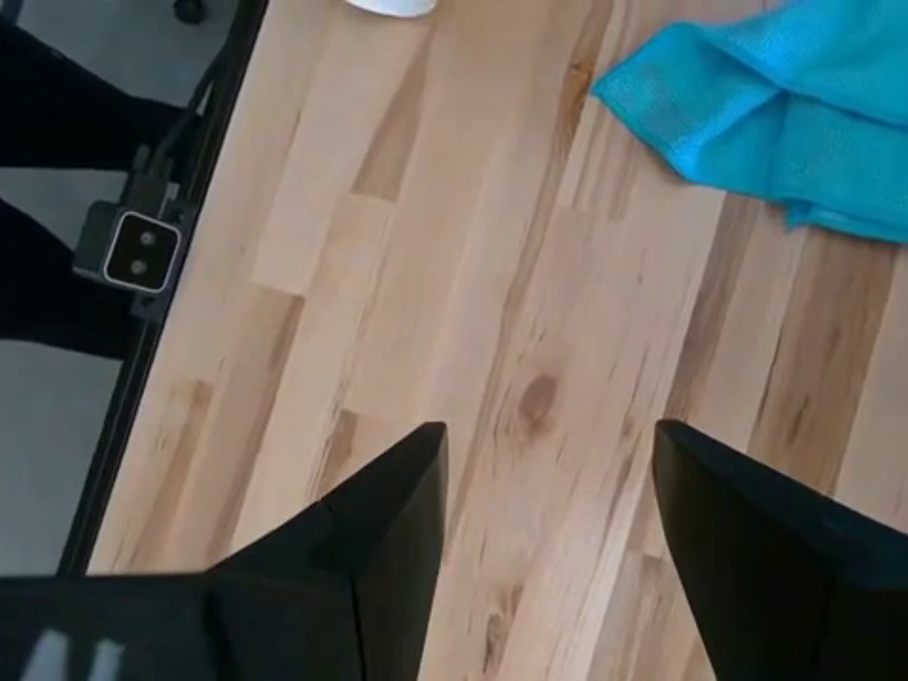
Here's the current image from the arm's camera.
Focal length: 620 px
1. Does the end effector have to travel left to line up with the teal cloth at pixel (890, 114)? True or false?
false
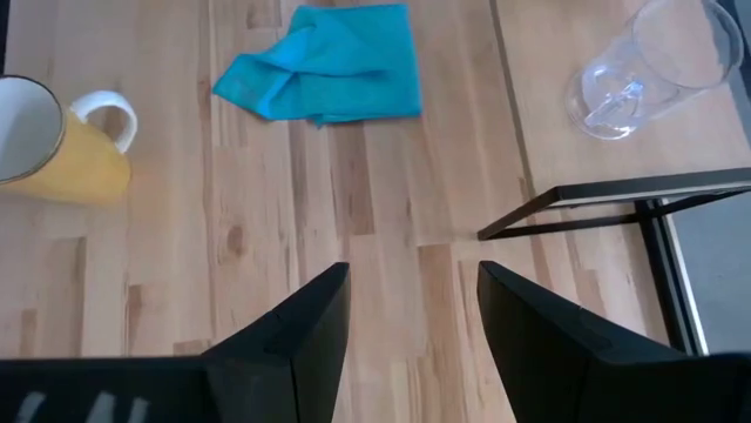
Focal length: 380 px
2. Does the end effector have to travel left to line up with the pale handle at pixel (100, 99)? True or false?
true
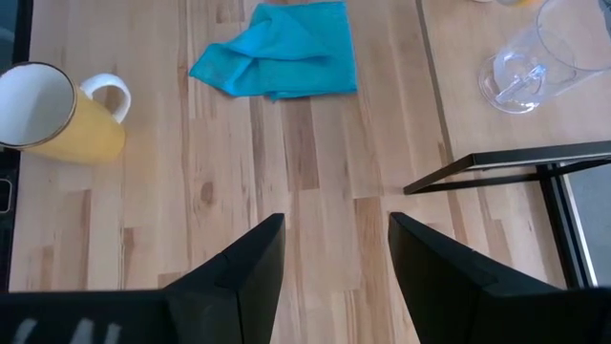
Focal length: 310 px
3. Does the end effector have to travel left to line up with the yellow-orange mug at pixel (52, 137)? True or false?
true
